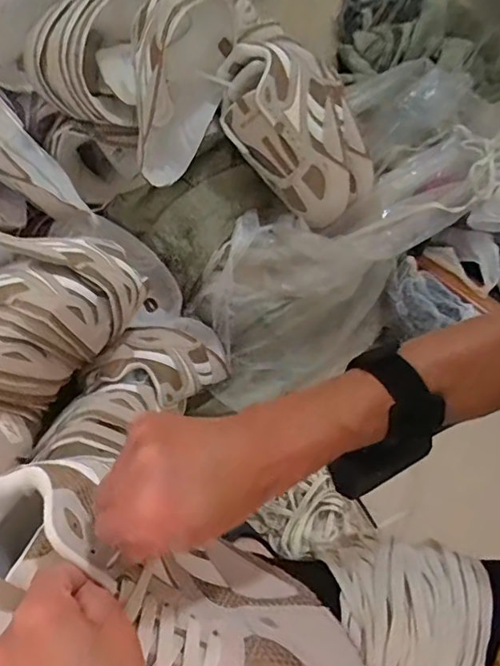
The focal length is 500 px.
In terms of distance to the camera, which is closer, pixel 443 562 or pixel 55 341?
pixel 443 562

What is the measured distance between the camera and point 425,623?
31.4 centimetres

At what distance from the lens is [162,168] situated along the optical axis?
725mm

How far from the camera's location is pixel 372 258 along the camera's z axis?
738 mm

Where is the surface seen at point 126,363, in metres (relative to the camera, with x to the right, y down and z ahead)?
(-0.165, 0.040, 0.652)

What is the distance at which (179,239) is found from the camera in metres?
0.763

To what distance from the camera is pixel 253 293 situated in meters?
0.765

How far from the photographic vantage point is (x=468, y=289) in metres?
0.806

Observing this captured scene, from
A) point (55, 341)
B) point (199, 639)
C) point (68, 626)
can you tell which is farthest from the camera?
point (55, 341)

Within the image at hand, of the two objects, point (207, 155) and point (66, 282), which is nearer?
point (66, 282)

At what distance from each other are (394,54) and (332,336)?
635 mm

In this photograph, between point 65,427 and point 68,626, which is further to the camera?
point 65,427

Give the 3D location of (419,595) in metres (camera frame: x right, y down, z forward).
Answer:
(0.106, 0.166, 0.326)

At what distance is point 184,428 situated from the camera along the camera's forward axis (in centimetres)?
27.5

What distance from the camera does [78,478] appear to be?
31.5 cm

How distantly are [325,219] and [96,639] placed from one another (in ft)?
2.165

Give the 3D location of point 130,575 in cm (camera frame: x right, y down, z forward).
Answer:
(-6.8, 13.7, 27.7)

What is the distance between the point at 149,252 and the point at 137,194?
0.095 meters

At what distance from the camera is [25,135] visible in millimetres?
709

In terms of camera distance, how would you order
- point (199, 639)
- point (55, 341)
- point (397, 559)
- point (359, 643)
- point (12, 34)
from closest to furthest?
point (199, 639), point (359, 643), point (397, 559), point (55, 341), point (12, 34)

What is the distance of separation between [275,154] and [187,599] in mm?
605

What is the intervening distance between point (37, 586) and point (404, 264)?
715 millimetres

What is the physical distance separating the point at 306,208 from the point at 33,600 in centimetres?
65.6
